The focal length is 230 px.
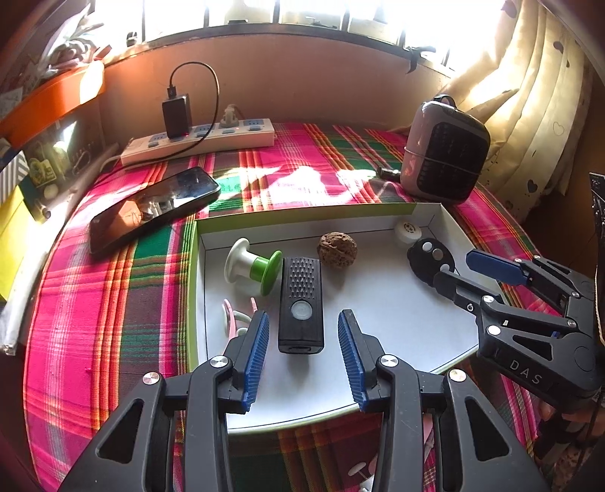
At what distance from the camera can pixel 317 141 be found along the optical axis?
1.197 feet

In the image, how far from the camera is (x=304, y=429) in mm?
113

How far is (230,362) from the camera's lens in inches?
3.05

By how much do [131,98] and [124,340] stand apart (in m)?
0.492

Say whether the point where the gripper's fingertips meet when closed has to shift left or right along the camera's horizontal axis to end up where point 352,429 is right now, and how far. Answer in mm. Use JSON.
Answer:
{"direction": "right", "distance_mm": 32}

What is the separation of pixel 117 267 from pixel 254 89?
1.363ft

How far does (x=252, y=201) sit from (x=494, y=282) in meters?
0.254

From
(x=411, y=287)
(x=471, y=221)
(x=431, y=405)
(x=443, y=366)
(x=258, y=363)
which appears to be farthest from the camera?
(x=471, y=221)

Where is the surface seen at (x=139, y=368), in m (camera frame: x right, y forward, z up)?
(-0.114, 0.121, -0.078)

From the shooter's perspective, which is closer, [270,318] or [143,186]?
[270,318]

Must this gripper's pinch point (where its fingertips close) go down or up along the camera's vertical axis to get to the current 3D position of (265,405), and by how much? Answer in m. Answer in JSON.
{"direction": "down", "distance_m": 0.055}

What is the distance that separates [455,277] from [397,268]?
68 millimetres

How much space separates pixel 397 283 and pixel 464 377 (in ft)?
0.434

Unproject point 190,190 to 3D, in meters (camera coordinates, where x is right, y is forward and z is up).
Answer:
(-0.123, 0.227, 0.073)

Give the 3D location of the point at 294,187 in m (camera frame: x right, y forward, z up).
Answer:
(-0.009, 0.259, 0.080)

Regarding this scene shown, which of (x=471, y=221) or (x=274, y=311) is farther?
(x=471, y=221)

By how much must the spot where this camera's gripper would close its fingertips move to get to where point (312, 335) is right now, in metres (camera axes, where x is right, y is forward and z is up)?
(0.006, 0.001, -0.011)

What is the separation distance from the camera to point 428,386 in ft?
0.210

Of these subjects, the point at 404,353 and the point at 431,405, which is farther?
the point at 404,353

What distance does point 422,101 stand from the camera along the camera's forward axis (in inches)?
16.54

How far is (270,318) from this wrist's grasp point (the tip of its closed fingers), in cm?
3.7

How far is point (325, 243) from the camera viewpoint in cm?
17.5

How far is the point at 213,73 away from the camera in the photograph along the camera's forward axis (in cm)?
28.1

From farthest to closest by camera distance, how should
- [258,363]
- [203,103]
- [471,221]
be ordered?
[203,103]
[471,221]
[258,363]

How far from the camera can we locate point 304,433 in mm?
112

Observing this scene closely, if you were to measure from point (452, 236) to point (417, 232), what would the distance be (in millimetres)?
45

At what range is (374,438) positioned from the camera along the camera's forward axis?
0.364 ft
